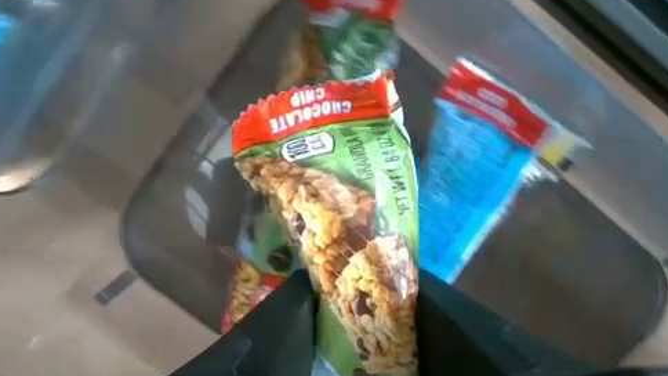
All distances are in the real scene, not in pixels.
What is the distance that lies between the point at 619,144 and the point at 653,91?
1.8cm

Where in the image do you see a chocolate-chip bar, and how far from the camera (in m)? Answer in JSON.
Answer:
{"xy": [342, 214], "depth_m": 0.092}

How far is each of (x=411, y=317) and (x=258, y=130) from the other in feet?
0.169

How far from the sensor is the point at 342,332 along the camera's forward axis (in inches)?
3.44

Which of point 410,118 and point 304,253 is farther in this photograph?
point 410,118

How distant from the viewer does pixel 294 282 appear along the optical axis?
0.094 metres

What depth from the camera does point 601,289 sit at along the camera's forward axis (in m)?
0.161

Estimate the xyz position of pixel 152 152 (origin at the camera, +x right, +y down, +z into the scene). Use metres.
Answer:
(-0.063, -0.012, 0.154)

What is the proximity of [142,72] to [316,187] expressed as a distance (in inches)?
3.58

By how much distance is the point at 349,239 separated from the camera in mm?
90

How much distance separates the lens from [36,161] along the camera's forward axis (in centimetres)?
15.4

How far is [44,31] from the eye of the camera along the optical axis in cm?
14.4

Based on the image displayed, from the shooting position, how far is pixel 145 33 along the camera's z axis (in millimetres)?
148

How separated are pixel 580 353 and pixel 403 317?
115mm

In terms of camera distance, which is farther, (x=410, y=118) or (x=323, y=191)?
(x=410, y=118)

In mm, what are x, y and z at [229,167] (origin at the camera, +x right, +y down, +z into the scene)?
(-36, -7, 155)

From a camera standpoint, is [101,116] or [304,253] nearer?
[304,253]

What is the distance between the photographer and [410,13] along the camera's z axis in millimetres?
146
